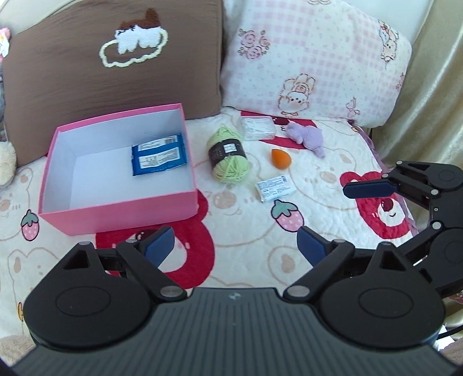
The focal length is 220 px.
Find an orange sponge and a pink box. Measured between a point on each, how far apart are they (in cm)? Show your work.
Orange sponge: at (280, 158), depth ≈ 47.9 cm
Pink box: at (90, 192), depth ≈ 39.3 cm
Offset across the image ≈ 42.0 cm
Depth offset = 47.9 - 39.3 = 8.6 cm
Straight-line distance = sqrt(offset across the image^2 + depth offset^2) = sqrt(42.0^2 + 8.6^2) = 42.9 cm
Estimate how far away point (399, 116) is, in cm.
68.3
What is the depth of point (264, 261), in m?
0.374
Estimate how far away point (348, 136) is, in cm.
59.6
